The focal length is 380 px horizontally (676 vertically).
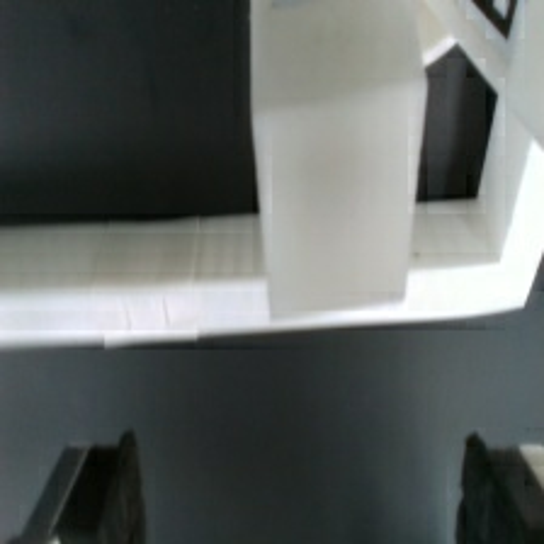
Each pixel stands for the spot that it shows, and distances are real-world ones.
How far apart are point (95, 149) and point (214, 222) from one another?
2.49 inches

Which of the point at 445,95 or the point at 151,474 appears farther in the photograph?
the point at 151,474

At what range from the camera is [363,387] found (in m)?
0.27

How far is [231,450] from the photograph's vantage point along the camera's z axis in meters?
0.30

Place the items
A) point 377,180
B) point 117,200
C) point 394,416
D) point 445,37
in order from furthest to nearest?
point 394,416, point 117,200, point 445,37, point 377,180

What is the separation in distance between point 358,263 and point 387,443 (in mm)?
225

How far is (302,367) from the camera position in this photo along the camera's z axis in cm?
26.1

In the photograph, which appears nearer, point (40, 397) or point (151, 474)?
point (40, 397)

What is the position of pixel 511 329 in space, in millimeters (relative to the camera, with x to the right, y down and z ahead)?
(151, 22, 248)

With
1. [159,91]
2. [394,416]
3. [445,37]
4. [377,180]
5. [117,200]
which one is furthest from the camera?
[394,416]

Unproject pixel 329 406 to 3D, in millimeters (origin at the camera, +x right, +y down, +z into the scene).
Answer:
(39, 57, 278)

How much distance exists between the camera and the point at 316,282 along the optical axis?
0.10m

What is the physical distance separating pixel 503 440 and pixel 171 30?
28.7 cm

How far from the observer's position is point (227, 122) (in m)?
0.19

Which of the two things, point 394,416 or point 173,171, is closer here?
point 173,171

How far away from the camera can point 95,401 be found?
274 millimetres

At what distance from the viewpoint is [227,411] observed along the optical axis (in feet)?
0.92

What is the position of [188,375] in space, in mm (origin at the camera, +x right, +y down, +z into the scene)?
(-60, 42, 263)

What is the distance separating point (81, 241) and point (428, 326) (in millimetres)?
208

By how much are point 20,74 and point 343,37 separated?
16.8 cm

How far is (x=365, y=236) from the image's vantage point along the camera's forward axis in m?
0.09

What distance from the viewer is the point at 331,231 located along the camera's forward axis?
9.0cm
